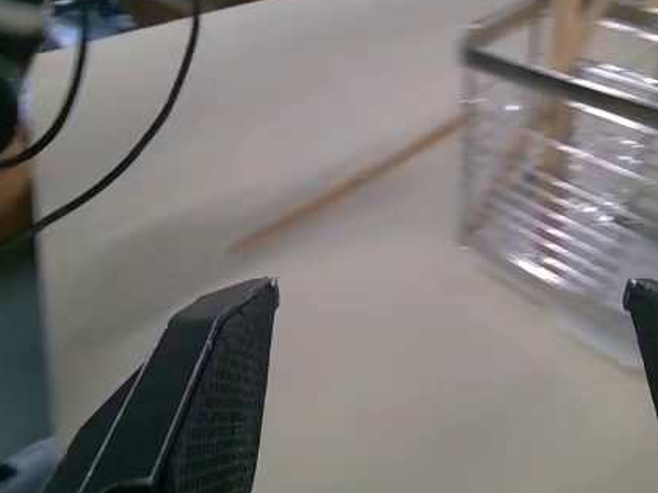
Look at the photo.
<question>which is nearer, point x=185, y=359 or point x=21, y=96
Reply in plain English.</question>
<answer>Between point x=185, y=359 and point x=21, y=96, the lens is nearest to point x=185, y=359.</answer>
<question>Judge whether point x=553, y=25 lies more than 600 millimeters away from the camera. (yes/no)</question>
<answer>no</answer>
<question>please estimate depth for point x=215, y=312
Reply in plain English.</question>
<answer>The depth of point x=215, y=312 is 79 millimeters.</answer>
